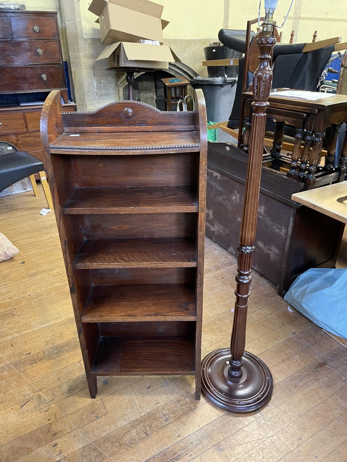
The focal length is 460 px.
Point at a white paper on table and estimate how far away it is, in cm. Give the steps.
Location: (302, 95)
Opposite edges: (271, 93), (333, 95)
Size in pixels = √((333 - 271)² + (95 - 93)²) = 62 px
Actual size ≈ 30.9 cm
Distance from the camera = focal length · actual size / size in pixels = 460 · 30.9 / 62 = 229.3 cm
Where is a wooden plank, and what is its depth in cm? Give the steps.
Location: (132, 201)
Opposite edges: (65, 204), (196, 199)
Size in pixels = √((196 - 65)² + (204 - 199)²) = 131 px
Actual size ≈ 43.0 cm
Distance from the camera = focal length · actual size / size in pixels = 460 · 43.0 / 131 = 151.0 cm
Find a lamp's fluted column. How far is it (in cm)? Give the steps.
Location: (251, 203)
Opposite edges: (235, 378), (265, 36)
Size in pixels = √((265 - 235)² + (378 - 36)²) = 343 px
Actual size ≈ 115.3 cm
Distance from the camera = focal length · actual size / size in pixels = 460 · 115.3 / 343 = 154.6 cm
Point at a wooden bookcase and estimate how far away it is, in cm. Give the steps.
Location: (131, 233)
Opposite edges: (117, 103), (147, 374)
Size in pixels = √((147 - 117)² + (374 - 103)²) = 273 px
Actual size ≈ 94.8 cm
Distance from the camera = focal length · actual size / size in pixels = 460 · 94.8 / 273 = 159.7 cm
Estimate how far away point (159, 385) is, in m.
1.88
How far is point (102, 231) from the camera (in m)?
1.71
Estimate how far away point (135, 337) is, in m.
1.95
